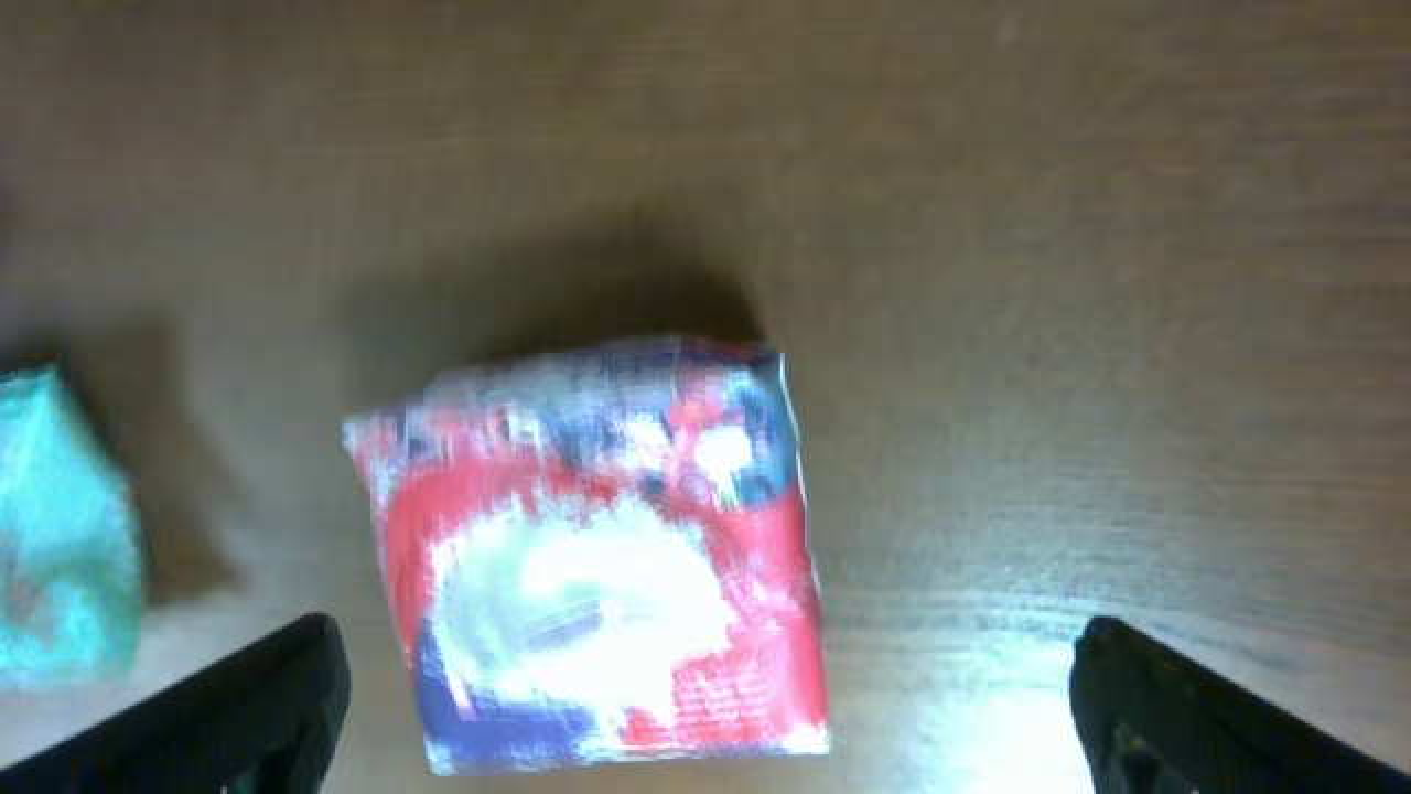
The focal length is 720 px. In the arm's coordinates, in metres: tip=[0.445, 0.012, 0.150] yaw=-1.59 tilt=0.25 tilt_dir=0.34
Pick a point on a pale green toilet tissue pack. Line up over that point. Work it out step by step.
Pale green toilet tissue pack: pixel (71, 532)
Where the gripper would land: (733, 458)
Error right in the picture ≈ -0.244 m
Error up in the picture ≈ -0.049 m
Picture right, in the arm's axes = (cos(yaw), sin(yaw)) = (cos(-1.59), sin(-1.59)) = (-0.019, -1.000)
Picture up, in the arm's axes = (-sin(yaw), cos(yaw)) = (1.000, -0.019)
Move = error right · picture right + error up · picture up = -0.244 · (-0.019, -1.000) + (-0.049) · (1.000, -0.019) = (-0.044, 0.245) m
Goal = tip + move = (0.445, 0.012) + (-0.044, 0.245) = (0.401, 0.257) m
Length of the move = √((-0.044)² + 0.245²) = 0.249 m
Lined up before moving (within 0.02 m)? 0.249 ≥ 0.02, so no
